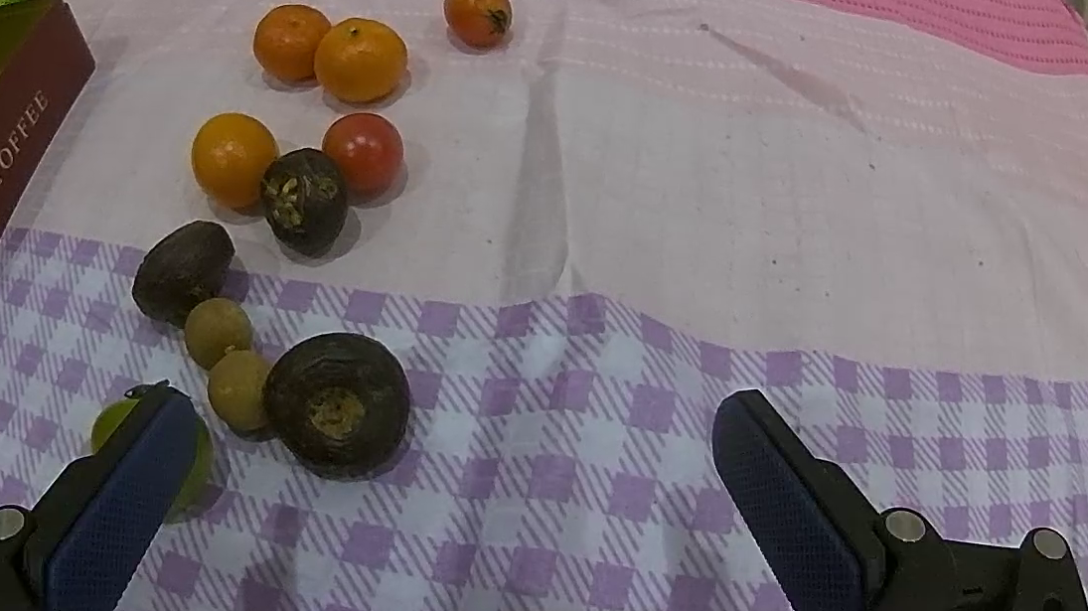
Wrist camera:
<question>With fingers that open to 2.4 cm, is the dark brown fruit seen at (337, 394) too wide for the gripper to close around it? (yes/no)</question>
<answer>yes</answer>
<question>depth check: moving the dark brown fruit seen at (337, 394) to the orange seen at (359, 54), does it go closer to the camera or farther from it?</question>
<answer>farther</answer>
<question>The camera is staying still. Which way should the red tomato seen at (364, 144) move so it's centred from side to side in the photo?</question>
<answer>right</answer>
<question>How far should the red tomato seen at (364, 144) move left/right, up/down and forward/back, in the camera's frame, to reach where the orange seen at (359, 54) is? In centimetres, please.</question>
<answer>left: 0.7; up: 4.2; forward: 3.0</answer>
